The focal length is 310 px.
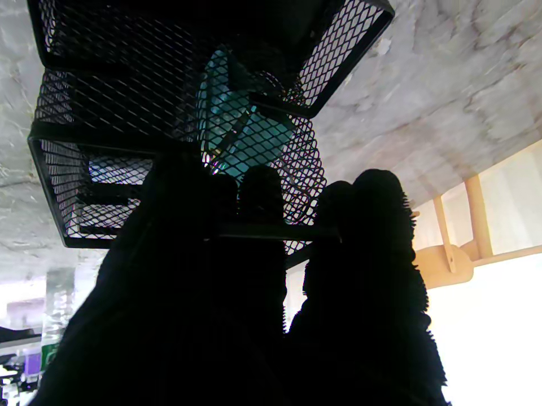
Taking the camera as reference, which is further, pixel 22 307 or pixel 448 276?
pixel 22 307

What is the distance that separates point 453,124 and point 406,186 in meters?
0.13

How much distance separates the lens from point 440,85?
21.7 centimetres

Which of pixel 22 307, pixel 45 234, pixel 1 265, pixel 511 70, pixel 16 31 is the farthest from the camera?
pixel 22 307

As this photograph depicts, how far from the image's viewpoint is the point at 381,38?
169 millimetres

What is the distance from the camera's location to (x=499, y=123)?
285 millimetres

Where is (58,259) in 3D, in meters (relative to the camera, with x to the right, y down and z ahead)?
(-0.262, 0.069, 0.367)

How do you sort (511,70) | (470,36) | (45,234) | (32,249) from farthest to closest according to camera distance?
(32,249) > (45,234) > (511,70) > (470,36)

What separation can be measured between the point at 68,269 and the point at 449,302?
19.94 inches

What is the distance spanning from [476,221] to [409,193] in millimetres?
83

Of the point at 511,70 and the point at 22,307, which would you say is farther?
the point at 22,307

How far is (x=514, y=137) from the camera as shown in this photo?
320 millimetres

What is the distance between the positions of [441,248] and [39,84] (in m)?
0.46

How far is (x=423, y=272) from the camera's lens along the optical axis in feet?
1.45

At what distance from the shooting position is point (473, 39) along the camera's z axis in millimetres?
184

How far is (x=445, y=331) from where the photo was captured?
393 millimetres

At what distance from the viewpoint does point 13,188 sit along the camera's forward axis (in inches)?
8.57

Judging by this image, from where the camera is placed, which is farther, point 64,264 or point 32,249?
point 64,264

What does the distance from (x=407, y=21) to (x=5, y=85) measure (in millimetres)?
203

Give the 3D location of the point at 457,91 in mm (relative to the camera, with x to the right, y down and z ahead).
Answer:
(133, -80, 227)

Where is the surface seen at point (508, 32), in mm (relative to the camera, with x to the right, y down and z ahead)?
(139, -99, 186)

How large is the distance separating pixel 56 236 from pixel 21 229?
0.03 metres

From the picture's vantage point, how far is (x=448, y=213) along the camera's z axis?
42.8cm
